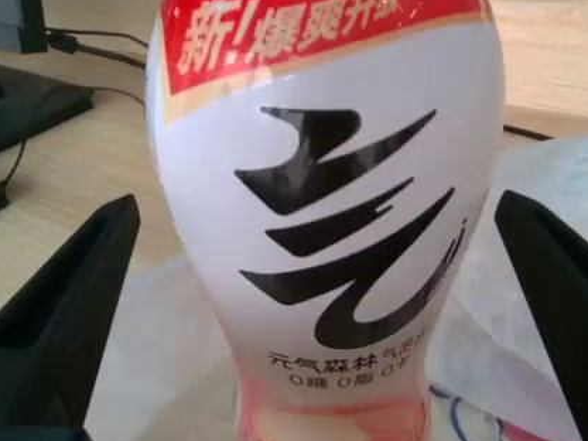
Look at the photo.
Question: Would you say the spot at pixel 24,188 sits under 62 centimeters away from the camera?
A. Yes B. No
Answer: A.

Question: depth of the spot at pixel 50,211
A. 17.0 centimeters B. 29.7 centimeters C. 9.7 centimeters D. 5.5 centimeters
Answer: B.

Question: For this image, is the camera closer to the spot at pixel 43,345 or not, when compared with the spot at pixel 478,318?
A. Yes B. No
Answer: A.

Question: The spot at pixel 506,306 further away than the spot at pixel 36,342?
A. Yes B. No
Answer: A.

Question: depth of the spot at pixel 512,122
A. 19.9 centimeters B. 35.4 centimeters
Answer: B.

